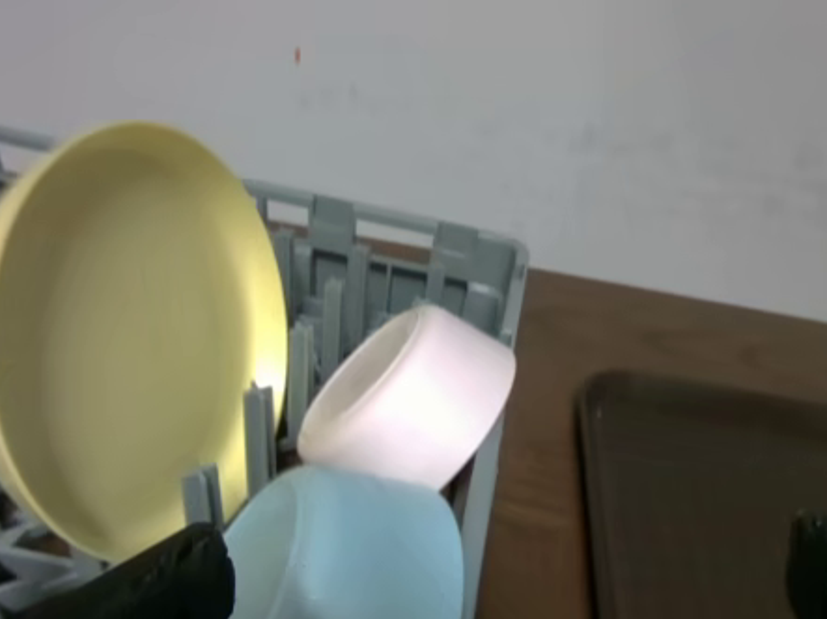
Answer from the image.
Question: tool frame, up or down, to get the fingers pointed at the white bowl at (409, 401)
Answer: down

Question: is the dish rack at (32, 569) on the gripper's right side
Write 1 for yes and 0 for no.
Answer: 0

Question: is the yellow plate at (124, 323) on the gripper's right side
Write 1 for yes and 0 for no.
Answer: 0

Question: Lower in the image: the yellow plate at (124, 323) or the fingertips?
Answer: the fingertips

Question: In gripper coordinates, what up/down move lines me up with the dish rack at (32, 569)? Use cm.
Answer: 14.2 down

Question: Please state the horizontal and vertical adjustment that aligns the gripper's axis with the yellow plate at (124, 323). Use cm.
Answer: 16.6 to the left, then 4.0 down

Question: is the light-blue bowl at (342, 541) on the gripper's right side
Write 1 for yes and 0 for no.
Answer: 0

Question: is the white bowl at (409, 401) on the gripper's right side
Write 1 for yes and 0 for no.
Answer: 0

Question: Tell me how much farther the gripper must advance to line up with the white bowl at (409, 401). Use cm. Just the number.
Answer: 14.9

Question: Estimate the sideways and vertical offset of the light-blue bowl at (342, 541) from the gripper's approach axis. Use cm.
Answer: 4.5 to the left, then 5.8 down

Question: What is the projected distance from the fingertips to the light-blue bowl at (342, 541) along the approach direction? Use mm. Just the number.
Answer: 60

